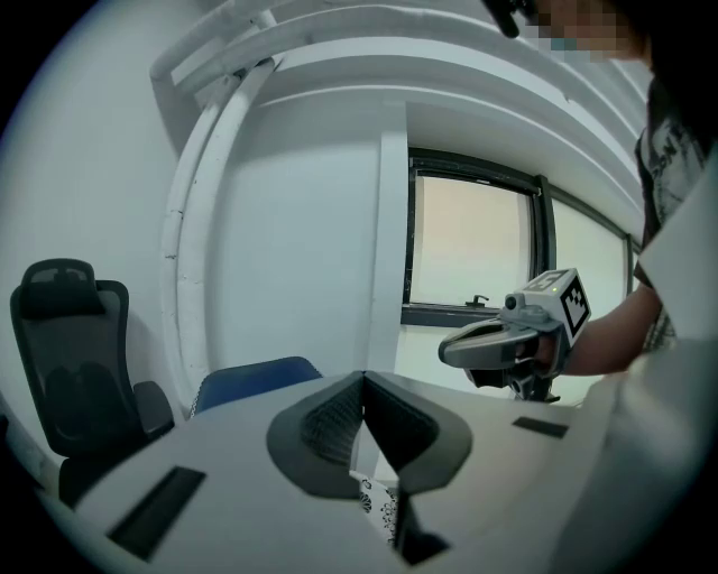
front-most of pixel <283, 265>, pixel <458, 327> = pixel <283, 265>
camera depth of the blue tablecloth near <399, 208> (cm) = no blue tablecloth in this image
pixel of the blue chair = <252, 381>
